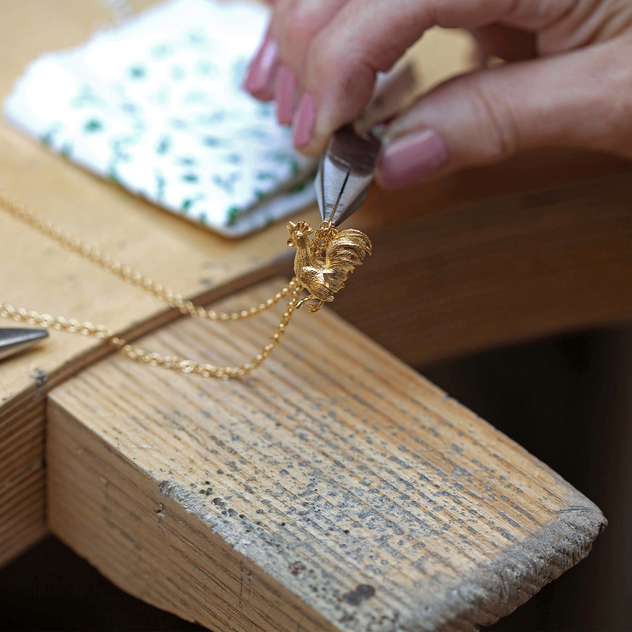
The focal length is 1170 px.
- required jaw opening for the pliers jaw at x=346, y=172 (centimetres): 1.1
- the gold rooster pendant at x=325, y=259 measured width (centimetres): 1.7
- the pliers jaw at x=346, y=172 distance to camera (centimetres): 24.8
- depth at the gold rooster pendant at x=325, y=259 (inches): 9.0
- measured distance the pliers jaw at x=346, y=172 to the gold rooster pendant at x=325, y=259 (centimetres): 2.8
